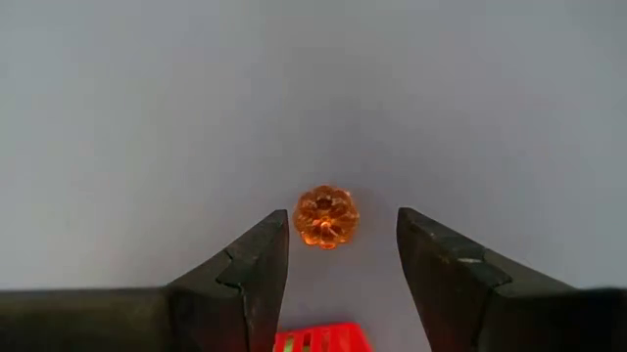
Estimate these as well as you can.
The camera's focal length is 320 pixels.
Q1. Please compare the spot at (75, 235) and the spot at (528, 41) and say which is nearer to the camera.
(a) the spot at (528, 41)
(b) the spot at (75, 235)
A1. a

Q2. Distance between the spot at (407, 162) and the spot at (75, 235) please
(a) 13.0cm
(b) 24.8cm
A2. a

Q3. Find the distance between the spot at (611, 181) and the camera.
(a) 36.8cm
(b) 6.0cm
(c) 11.0cm
(d) 20.1cm
A3. c

Q4. Range to the spot at (479, 218)?
(a) 11.5cm
(b) 7.2cm
A4. a

